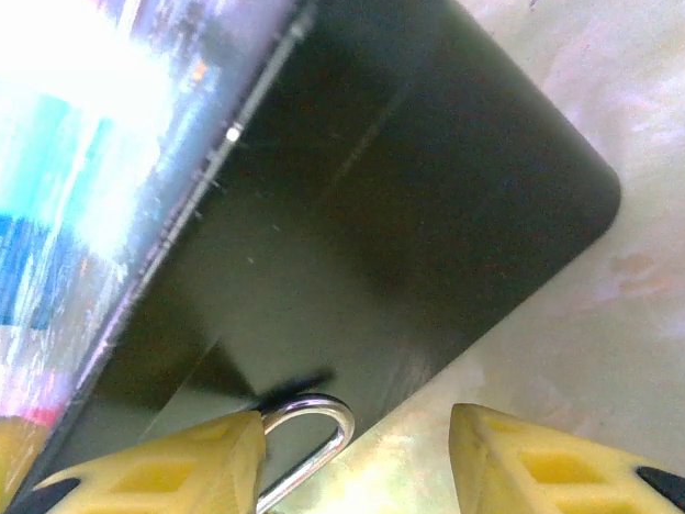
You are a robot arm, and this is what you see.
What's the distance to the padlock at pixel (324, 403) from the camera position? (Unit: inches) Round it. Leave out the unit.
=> 4
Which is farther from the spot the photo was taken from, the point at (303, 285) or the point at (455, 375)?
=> point at (455, 375)
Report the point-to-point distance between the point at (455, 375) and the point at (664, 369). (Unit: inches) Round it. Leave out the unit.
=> 2
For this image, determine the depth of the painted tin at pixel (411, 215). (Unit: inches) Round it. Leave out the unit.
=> 3
